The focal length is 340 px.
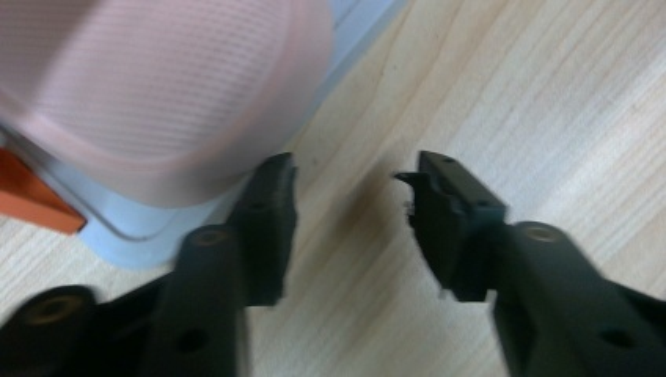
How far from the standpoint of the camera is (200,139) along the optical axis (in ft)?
0.313

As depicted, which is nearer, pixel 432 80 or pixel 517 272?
pixel 517 272

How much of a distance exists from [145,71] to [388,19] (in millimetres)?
86

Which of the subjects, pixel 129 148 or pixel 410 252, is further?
pixel 410 252

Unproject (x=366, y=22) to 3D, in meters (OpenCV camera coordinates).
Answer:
(0.013, -0.060, 0.124)

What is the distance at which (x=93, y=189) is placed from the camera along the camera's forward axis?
12.3 centimetres

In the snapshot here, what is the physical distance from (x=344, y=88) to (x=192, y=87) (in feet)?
0.181

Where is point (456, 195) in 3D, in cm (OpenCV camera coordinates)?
(3.0, 0.2, 8.1)

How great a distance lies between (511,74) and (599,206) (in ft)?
0.188

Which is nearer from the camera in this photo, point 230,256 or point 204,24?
point 230,256

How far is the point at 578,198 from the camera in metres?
0.122

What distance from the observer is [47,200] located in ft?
0.365

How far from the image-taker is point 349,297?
0.122 meters

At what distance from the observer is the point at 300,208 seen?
0.124 metres

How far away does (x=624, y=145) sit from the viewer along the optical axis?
0.401ft

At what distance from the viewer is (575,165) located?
0.401 ft

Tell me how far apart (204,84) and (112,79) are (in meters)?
0.025

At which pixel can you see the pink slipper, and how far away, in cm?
(157, 87), 9.3 cm
